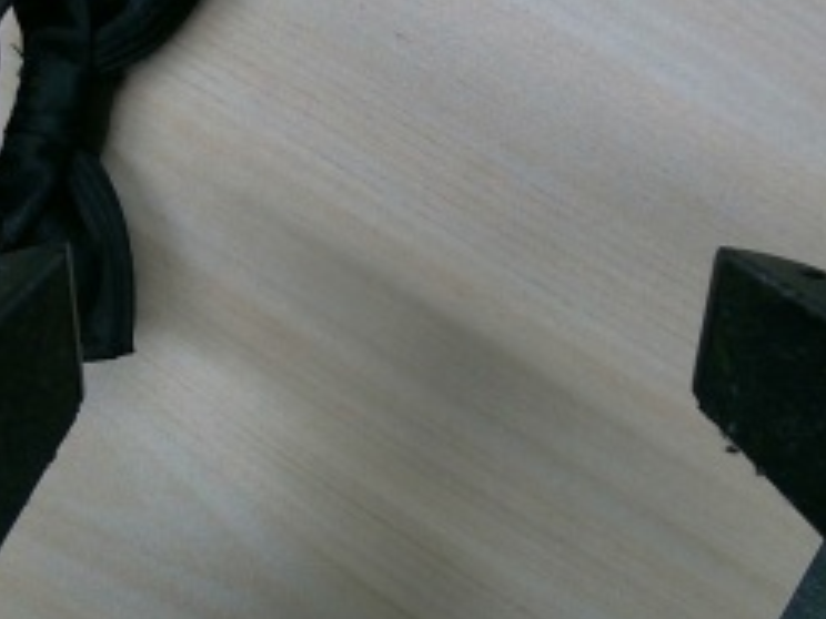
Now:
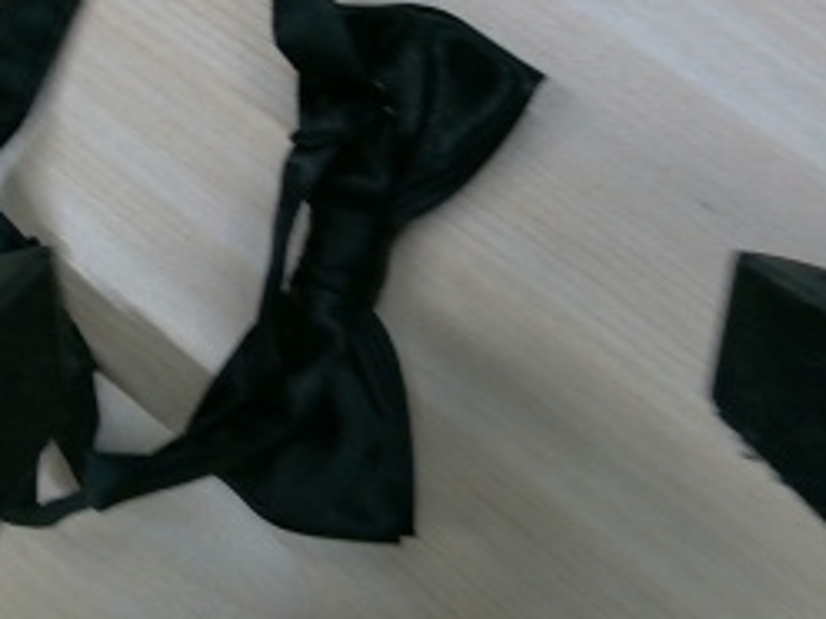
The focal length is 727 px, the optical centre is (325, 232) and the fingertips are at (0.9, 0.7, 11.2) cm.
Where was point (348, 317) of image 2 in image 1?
[59, 159]
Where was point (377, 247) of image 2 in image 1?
[90, 95]
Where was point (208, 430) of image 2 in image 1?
out of view
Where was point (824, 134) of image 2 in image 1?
out of view
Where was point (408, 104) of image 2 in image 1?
out of view
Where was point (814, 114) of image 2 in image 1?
out of view
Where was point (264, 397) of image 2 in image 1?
out of view
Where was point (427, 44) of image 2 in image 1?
out of view
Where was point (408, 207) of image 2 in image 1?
[112, 54]
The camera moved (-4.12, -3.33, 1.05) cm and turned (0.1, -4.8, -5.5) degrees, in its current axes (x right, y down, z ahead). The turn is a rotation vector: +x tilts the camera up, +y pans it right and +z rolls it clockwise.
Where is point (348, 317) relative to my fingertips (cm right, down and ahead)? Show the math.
Same point in image 1: (59, 159)
Lens distortion: small
Without the rotation = (59, 159) rotated by (-0.1, 4.8, 5.5) degrees = (134, 141)
Disparity in x = 134 - 348 = -214 px
Pixels from centre = 134 - 325 = -191 px
Depth = (focal length * move right - pixels from centre * move ahead) / disparity = (727 * (-4.12) - (-191) * 1.05) / (-214) = (-2995.24 - (-200.55)) / (-214) = -2794.69 / (-214) = 13.1 cm
Right of the camera = (x - centre x) * depth / focal length = (348 - 325) * 13.1 / 727 = 0.4 cm
Down from the camera = (y - centre y) * depth / focal length = (317 - 232) * 13.1 / 727 = 1.5 cm
From the fingertips = (right, down, depth) - fingertips = (0.4, 1.5, 13.1) - (0.9, 0.7, 11.2) = (-0.5, 0.8, 1.9) cm
Would the fingertips close on that exact spot? no
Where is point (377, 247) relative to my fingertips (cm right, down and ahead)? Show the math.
Same point in image 1: (90, 95)
Lens distortion: small
Without the rotation = (90, 95) rotated by (-0.1, 4.8, 5.5) degrees = (169, 81)
Disparity in x = 169 - 377 = -208 px
Pixels from centre = 169 - 325 = -156 px
Depth = (focal length * move right - pixels from centre * move ahead) / disparity = (727 * (-4.12) - (-156) * 1.05) / (-208) = (-2995.24 - (-163.8)) / (-208) = -2831.44 / (-208) = 13.6 cm
Right of the camera = (x - centre x) * depth / focal length = (377 - 325) * 13.6 / 727 = 1.0 cm
Down from the camera = (y - centre y) * depth / focal length = (247 - 232) * 13.6 / 727 = 0.3 cm
From the fingertips = (right, down, depth) - fingertips = (1.0, 0.3, 13.6) - (0.9, 0.7, 11.2) = (0.1, -0.4, 2.4) cm
Would the fingertips close on that exact spot? no
